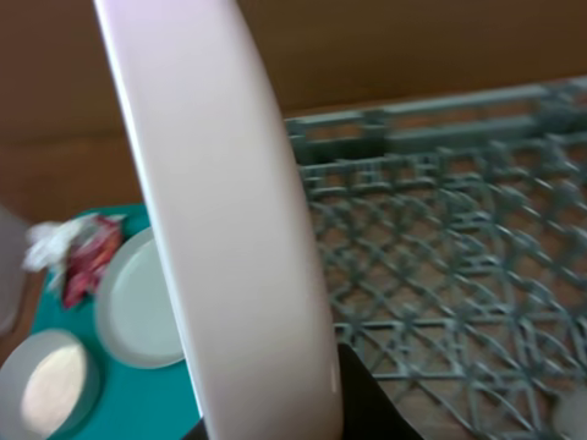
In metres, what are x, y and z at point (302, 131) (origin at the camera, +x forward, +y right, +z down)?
(0.461, 0.011, -0.103)

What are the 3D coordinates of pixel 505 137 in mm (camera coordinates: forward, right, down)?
(446, 243, -94)

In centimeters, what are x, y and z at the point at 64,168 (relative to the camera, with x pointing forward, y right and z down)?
(66.4, -38.1, -8.6)

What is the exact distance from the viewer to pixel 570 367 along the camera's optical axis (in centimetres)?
36.0

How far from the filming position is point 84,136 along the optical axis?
684mm

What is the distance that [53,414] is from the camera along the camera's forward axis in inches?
18.26

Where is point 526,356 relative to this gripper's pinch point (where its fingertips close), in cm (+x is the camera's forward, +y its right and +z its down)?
(27.7, 22.1, 9.6)

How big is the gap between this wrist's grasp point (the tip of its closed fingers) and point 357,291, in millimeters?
365

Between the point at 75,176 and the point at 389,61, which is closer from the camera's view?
the point at 389,61

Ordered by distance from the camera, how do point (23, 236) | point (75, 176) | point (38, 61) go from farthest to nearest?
1. point (75, 176)
2. point (23, 236)
3. point (38, 61)

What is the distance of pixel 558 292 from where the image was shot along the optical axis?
15.37 inches

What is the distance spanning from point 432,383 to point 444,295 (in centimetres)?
9.0

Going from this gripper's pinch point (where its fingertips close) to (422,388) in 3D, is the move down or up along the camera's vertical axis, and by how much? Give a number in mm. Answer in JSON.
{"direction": "down", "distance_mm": 132}

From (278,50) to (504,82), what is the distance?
30.0cm

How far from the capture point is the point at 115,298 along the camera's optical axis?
0.520 m

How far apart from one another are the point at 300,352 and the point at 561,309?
16.56 inches

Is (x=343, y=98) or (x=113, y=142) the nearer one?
(x=343, y=98)

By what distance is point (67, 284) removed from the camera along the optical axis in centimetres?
50.9

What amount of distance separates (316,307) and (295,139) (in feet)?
1.395

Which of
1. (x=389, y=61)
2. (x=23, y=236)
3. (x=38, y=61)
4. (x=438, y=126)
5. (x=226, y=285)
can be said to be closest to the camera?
(x=226, y=285)

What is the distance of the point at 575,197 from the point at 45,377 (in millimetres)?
653

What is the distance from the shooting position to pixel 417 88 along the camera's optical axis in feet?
1.762

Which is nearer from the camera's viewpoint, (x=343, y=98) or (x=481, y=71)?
(x=481, y=71)

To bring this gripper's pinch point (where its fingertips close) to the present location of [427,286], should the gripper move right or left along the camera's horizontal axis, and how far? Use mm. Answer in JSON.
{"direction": "right", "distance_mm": 143}

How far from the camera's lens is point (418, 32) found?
1.504ft

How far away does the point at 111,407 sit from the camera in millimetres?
466

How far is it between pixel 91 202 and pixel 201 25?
2.065 ft
